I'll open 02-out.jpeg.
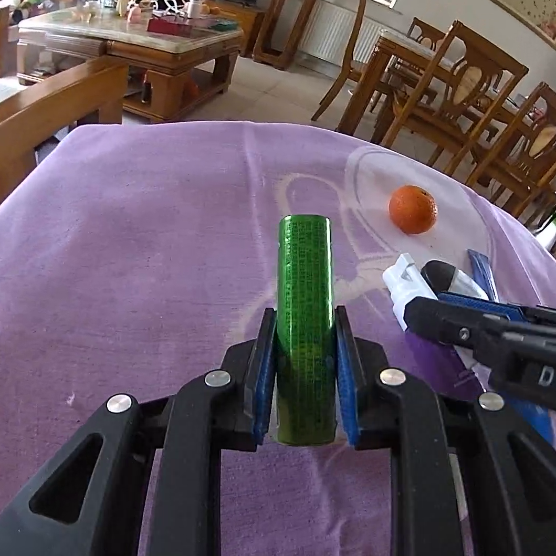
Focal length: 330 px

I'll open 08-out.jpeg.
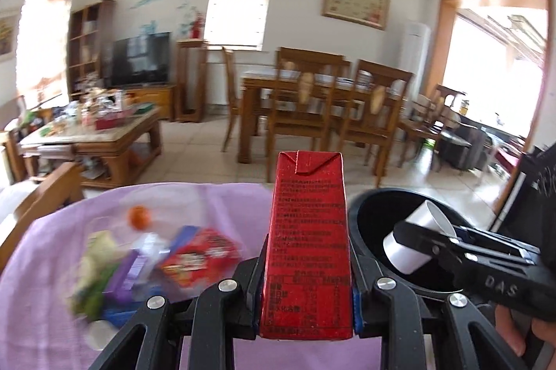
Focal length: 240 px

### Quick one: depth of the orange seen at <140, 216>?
10.9 inches

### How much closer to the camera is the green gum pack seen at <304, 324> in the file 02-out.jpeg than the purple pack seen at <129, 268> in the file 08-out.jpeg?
3.6 inches

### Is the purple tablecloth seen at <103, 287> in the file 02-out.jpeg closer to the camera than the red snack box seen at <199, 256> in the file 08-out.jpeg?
yes

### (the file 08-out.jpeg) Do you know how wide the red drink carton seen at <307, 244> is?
1.2 inches

